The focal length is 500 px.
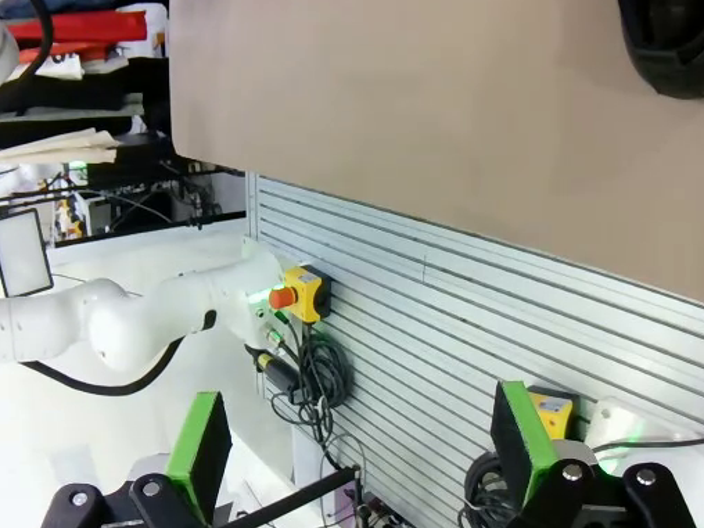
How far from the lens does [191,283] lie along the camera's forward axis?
911 millimetres

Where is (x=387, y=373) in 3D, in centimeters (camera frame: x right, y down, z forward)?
(5.9, 18.2, 82.0)

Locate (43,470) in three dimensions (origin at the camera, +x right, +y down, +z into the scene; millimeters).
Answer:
(-931, 631, 1230)

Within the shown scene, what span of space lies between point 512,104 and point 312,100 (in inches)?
11.39

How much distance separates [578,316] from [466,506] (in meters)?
0.34

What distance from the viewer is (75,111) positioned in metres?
1.68

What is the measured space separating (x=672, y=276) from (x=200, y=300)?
2.578 feet

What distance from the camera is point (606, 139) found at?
33.6 cm

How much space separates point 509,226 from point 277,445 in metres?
0.96

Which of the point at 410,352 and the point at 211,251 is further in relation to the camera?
the point at 211,251

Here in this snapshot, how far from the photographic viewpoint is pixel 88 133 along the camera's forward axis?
174.4 centimetres

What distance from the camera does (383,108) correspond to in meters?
0.51

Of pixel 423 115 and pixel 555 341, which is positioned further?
pixel 555 341

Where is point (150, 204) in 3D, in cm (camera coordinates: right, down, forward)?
(-146.7, -43.0, 344.0)

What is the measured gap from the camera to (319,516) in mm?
941

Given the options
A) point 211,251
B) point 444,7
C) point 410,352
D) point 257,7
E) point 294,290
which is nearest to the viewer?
point 444,7

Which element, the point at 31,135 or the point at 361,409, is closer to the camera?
the point at 361,409

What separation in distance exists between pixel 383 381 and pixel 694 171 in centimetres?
63.3

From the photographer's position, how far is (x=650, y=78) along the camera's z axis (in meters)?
0.24

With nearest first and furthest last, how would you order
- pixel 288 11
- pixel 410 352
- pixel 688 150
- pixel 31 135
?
pixel 688 150 < pixel 288 11 < pixel 410 352 < pixel 31 135

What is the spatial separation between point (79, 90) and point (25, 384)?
1.14 metres

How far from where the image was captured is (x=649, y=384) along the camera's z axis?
464 millimetres

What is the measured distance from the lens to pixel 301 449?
1.12 metres
